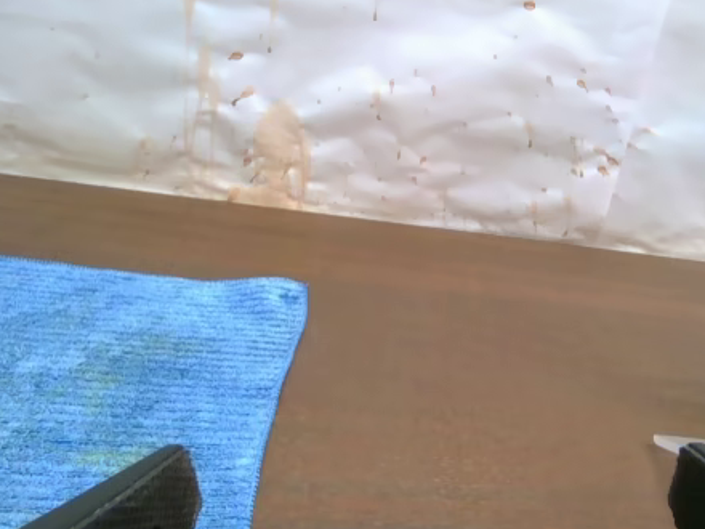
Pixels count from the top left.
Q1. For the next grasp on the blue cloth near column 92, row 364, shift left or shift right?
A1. left

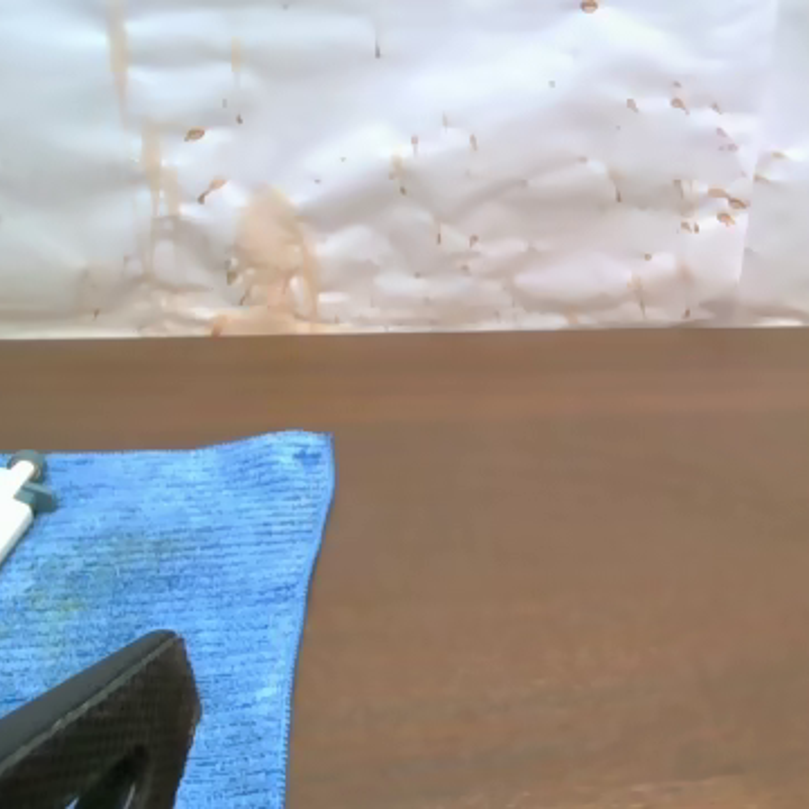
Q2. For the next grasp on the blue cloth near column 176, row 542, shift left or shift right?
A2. left

